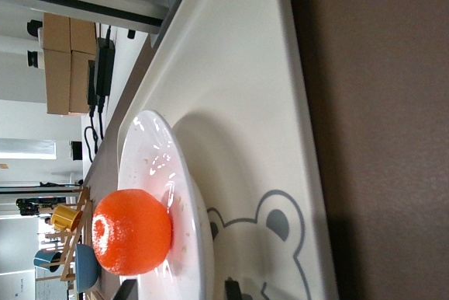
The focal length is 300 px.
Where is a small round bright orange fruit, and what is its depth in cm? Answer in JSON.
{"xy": [131, 221], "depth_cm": 22.9}
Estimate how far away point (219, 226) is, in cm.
19.8
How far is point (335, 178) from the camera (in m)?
0.115
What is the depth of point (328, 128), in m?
0.118
